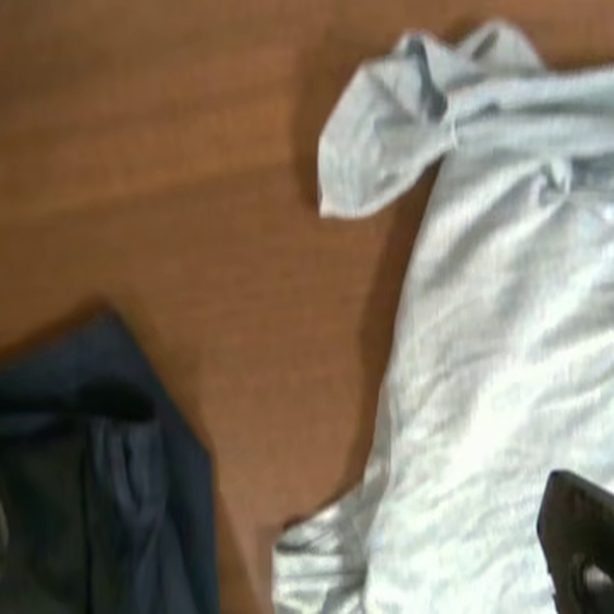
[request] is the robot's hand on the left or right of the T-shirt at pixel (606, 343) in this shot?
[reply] Left.
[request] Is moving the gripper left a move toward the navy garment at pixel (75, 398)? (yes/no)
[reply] Yes.
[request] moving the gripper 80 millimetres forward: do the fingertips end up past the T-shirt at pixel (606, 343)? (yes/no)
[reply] No.
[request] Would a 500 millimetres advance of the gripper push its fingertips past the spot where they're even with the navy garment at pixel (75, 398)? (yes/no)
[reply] Yes.
